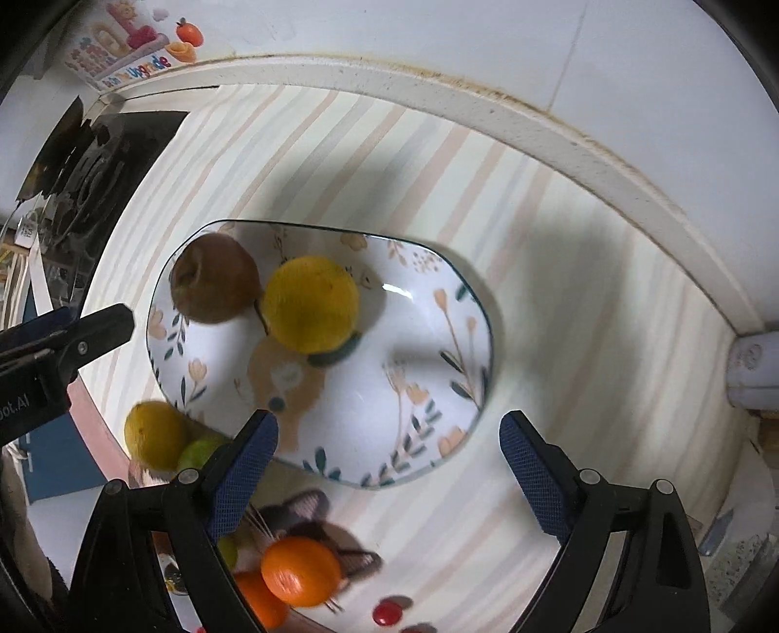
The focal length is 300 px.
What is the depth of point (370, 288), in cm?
20.2
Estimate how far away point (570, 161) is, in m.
0.185
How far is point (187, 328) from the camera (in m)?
0.219
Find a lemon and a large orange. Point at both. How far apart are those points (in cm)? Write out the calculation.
Lemon: pixel (309, 308), depth ≈ 15.6 cm
Large orange: pixel (301, 572), depth ≈ 15.0 cm
Offset in the image plane ≈ 17.8 cm
Depth offset = 15.6 - 15.0 = 0.6 cm
Straight-line distance = √(offset in the image plane² + depth offset²) = √(17.8² + 0.6²) = 17.8 cm
